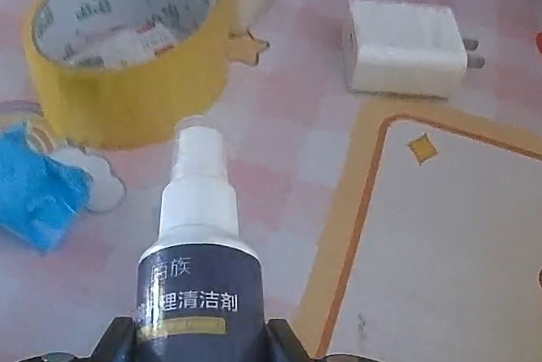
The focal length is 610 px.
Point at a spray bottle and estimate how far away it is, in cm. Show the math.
Pixel: (199, 289)
Edge pixels: (134, 311), (265, 315)
Span in pixels = sqrt((265 - 134)^2 + (315 - 311)^2) = 131 px
Actual span ≈ 2.9 cm
Distance = focal length * actual span / span in pixels = 610 * 2.9 / 131 = 13.5 cm
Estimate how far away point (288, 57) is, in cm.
28.0
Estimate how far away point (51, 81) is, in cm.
23.2
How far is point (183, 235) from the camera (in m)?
0.140
